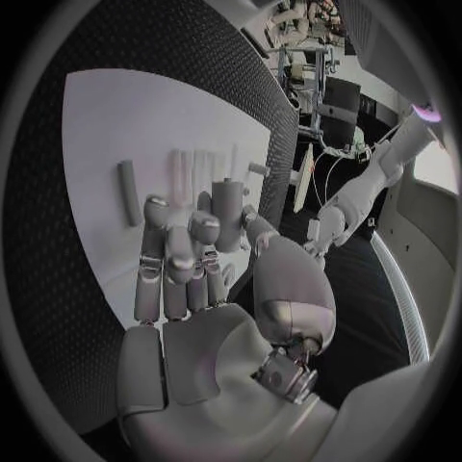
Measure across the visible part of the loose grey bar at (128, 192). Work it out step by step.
Actual span: about 5.3 cm
Edges: (123, 161), (135, 226)
Apparent span = sqrt((135 - 123)^2 + (226 - 161)^2) = 66 px
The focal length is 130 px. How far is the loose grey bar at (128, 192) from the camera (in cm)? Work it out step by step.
Depth = focal length * actual span / apparent span = 130 * 5.3 / 66 = 10.4 cm
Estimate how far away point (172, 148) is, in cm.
12.9
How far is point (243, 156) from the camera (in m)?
0.240
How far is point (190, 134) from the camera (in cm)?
13.9
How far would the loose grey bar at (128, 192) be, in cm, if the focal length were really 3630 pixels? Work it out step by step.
Depth = focal length * actual span / apparent span = 3630 * 5.3 / 66 = 291.5 cm
